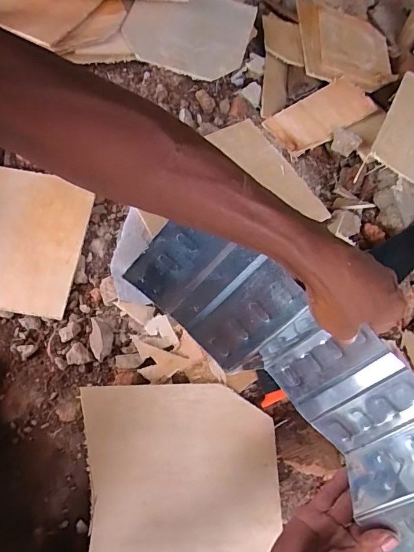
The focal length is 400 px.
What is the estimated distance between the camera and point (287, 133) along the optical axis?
29.36 inches

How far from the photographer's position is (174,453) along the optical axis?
0.511 m

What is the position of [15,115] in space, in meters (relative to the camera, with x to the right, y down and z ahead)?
(-0.097, -0.082, 0.206)

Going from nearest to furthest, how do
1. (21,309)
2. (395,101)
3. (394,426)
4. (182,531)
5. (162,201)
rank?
(162,201), (394,426), (182,531), (21,309), (395,101)

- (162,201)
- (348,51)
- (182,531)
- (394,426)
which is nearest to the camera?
(162,201)

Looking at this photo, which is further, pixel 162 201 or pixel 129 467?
pixel 129 467

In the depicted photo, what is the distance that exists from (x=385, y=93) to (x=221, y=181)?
2.316 ft

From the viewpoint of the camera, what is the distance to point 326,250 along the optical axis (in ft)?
0.928

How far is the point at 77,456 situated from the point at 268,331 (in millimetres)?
338

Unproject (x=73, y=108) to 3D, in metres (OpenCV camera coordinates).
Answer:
(-0.070, -0.088, 0.213)

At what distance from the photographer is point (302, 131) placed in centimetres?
74.5

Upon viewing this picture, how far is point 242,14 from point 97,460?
2.551ft

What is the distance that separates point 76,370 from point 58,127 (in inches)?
17.55

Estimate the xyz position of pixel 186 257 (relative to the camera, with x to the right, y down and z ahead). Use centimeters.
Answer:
(-1.9, -1.7, 36.8)

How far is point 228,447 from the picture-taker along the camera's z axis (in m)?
0.511

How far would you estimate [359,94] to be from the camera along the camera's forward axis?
2.552 ft

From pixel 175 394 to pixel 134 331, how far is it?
116 mm

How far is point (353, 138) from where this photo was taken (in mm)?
708

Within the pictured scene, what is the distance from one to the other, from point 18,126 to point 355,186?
616 mm

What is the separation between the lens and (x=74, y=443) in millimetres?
539

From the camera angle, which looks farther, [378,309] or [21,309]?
[21,309]

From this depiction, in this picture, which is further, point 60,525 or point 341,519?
point 60,525

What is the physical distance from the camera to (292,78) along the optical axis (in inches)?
30.77
